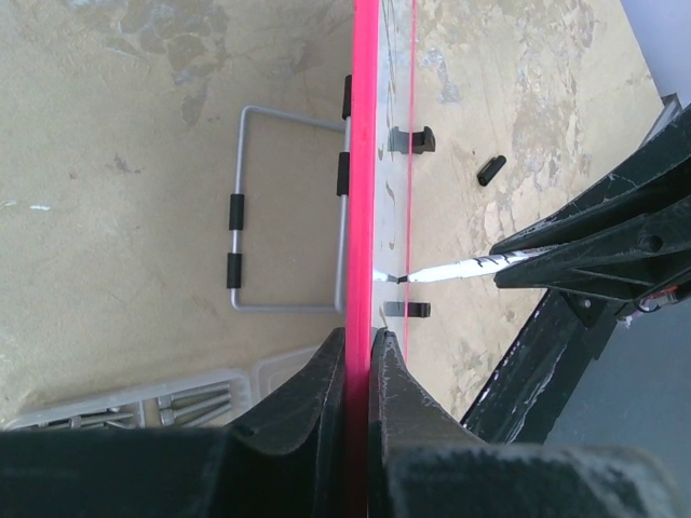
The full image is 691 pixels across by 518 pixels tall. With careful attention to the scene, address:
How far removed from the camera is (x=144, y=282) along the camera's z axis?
0.325m

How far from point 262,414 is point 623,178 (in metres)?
0.205

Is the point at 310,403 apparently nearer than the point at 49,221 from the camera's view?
Yes

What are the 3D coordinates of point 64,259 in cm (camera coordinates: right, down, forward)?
(-17.4, 0.0, 30.4)

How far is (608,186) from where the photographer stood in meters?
0.214

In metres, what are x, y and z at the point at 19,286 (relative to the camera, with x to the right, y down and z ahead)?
(-0.194, 0.017, 0.294)

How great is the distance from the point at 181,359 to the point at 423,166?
267mm

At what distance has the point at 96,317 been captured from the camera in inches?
12.25

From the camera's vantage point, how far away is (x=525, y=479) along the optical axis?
1.19 inches

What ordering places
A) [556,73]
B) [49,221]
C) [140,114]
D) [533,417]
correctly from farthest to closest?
[556,73], [533,417], [140,114], [49,221]

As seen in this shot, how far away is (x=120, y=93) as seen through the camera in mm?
319

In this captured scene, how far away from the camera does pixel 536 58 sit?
20.30 inches

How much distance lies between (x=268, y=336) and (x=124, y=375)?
99mm

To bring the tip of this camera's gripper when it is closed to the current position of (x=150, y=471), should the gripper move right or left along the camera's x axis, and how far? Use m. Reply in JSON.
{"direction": "left", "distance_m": 0.019}

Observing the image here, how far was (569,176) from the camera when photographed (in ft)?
1.777

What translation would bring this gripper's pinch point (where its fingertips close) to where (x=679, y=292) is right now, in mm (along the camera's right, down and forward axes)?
(171, -8, 80)

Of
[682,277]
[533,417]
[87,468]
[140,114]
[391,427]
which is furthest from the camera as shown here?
[533,417]

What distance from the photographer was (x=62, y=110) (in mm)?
304

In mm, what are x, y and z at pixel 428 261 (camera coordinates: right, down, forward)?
(80, 3, 439)

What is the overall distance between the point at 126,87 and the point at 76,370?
0.186m

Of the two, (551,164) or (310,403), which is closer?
(310,403)

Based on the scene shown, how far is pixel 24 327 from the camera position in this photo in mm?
294

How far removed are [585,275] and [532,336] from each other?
0.287 meters

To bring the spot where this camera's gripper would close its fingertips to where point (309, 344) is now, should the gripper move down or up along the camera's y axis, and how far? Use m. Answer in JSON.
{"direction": "down", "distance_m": 0.044}

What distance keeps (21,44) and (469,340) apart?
1.373ft

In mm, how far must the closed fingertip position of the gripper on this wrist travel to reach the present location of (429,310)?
285
